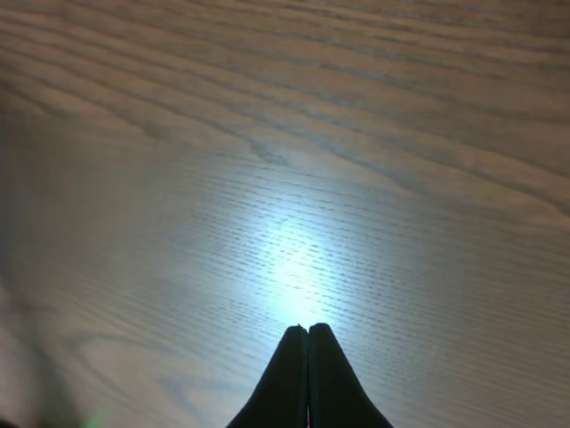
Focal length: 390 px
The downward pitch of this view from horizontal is 62 degrees.
